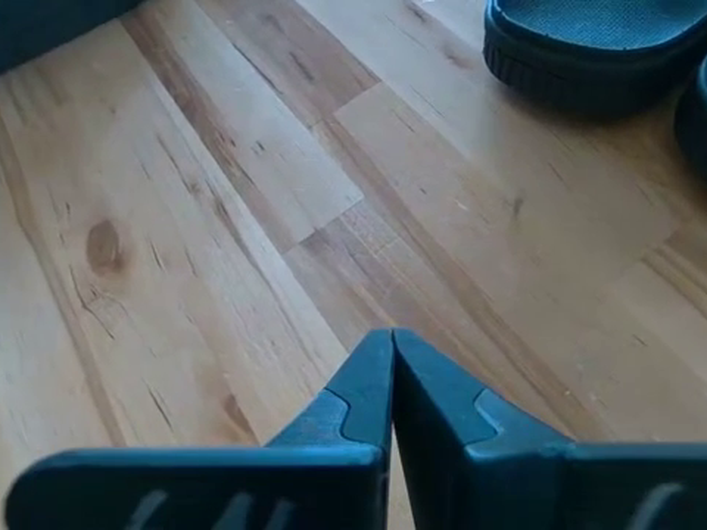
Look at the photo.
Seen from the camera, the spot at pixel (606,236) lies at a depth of 17.8 centimeters.
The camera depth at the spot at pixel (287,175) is 21.7 centimeters.
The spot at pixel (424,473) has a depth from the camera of 7.6 centimeters.
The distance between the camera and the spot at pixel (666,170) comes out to 18.4 centimeters.
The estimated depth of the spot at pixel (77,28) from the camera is 28.6 centimeters.
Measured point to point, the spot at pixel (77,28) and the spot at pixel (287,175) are 18.6 centimeters apart.
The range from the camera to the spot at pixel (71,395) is 19.0 centimeters.
